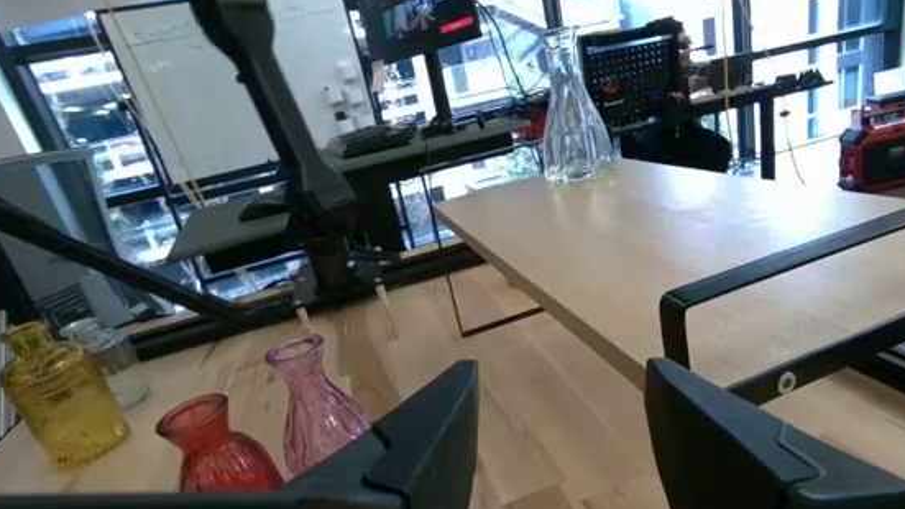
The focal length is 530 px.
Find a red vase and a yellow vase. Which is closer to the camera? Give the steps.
Red vase: at (229, 463), depth ≈ 29.6 cm
Yellow vase: at (53, 381), depth ≈ 45.3 cm
Comparison: 29.6 < 45.3
Closer: red vase
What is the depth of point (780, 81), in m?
2.837
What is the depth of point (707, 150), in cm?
286.1
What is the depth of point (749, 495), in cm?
6.7
